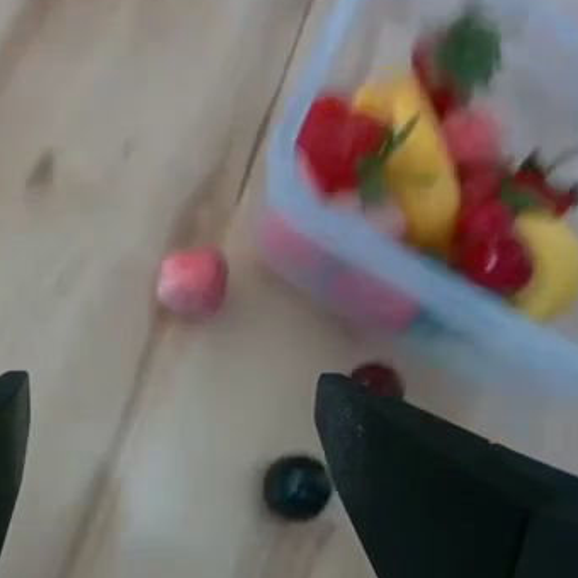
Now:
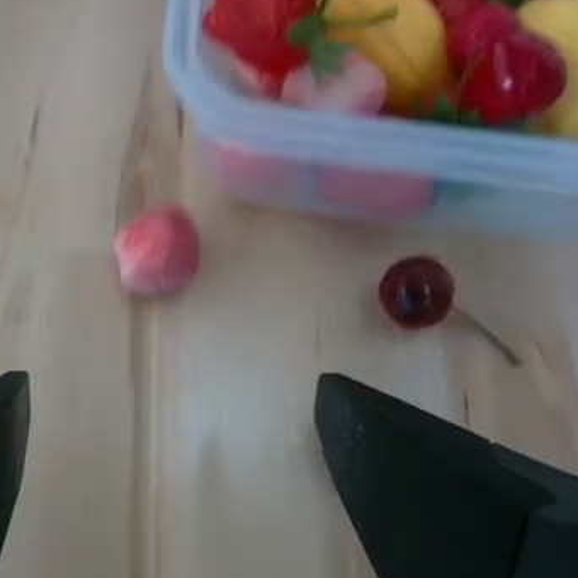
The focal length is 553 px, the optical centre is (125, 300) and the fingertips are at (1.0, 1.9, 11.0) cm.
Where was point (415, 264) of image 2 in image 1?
[384, 367]
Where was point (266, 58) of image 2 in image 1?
[331, 174]
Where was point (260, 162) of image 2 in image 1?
[300, 242]
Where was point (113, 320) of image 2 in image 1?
[137, 323]
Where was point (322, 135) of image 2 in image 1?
[351, 242]
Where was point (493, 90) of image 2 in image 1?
[481, 264]
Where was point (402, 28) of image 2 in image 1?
[432, 194]
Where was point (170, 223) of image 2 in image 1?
[213, 263]
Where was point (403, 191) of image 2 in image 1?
[394, 307]
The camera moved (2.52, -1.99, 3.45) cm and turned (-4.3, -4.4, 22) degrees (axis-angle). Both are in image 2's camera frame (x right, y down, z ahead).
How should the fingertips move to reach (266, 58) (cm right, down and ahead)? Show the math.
In image 1: (331, 174)
Lens distortion: small
Corrected for the turn = (331, 174) rotated by (4.3, 4.4, -22) degrees = (311, 45)
Disparity in x = 311 − 266 = 45 px
Pixels from centre = 311 − 125 = 186 px
Depth = (focal length × move right − pixels from centre × move ahead) / disparity = (553 × 2.52 − 186 × 3.45) / 45 = (1393.56 − 641.7) / 45 = 751.86 / 45 = 16.7 cm
Right of the camera = (x − centre x) × depth / focal length = (266 − 125) × 16.7 / 553 = 4.3 cm
Down from the camera = (y − centre y) × depth / focal length = (58 − 300) × 16.7 / 553 = -7.3 cm
From the fingertips = (right, down, depth) − fingertips = (4.3, -7.3, 16.7) − (1.0, 1.9, 11.0) = (3.3, -9.2, 5.7) cm
Between the fingers? no
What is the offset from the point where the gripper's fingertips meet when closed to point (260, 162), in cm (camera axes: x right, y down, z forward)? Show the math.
In image 1: (300, 242)
Lens distortion: small
Corrected for the turn = (300, 242) rotated by (4.3, 4.4, -22) degrees = (306, 126)
Disparity in x = 306 − 260 = 46 px
Pixels from centre = 306 − 125 = 181 px
Depth = (focal length × move right − pixels from centre × move ahead) / disparity = (553 × 2.52 − 181 × 3.45) / 46 = (1393.56 − 624.45) / 46 = 769.11 / 46 = 16.7 cm
Right of the camera = (x − centre x) × depth / focal length = (260 − 125) × 16.7 / 553 = 4.1 cm
Down from the camera = (y − centre y) × depth / focal length = (162 − 300) × 16.7 / 553 = -4.2 cm
From the fingertips = (right, down, depth) − fingertips = (4.1, -4.2, 16.7) − (1.0, 1.9, 11.0) = (3.1, -6.1, 5.7) cm
Between the fingers? no
